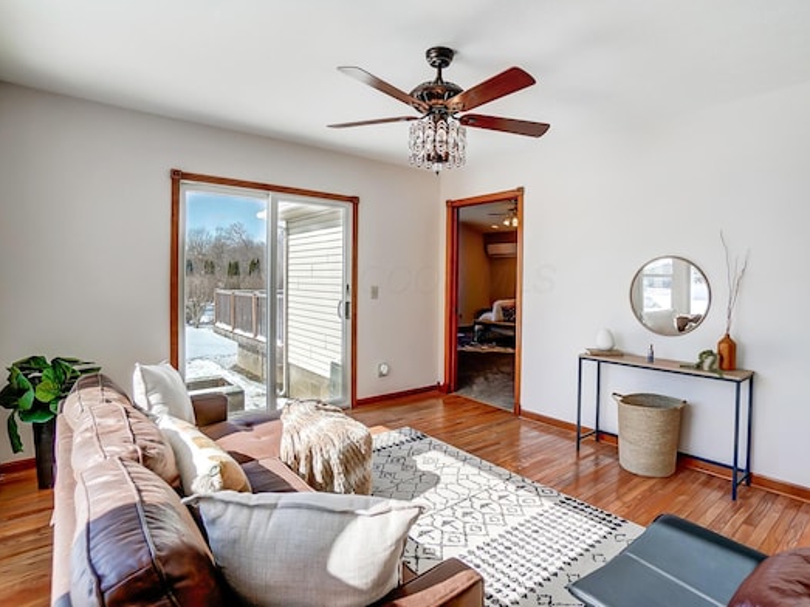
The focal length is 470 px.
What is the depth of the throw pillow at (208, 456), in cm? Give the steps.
Edges: (156, 418), (251, 491)
Actual size: about 39.1 cm
Size in pixels = sqrt((251 - 156)^2 + (491 - 418)^2) = 120 px
Distance = focal length * actual size / size in pixels = 470 * 39.1 / 120 = 153.1 cm
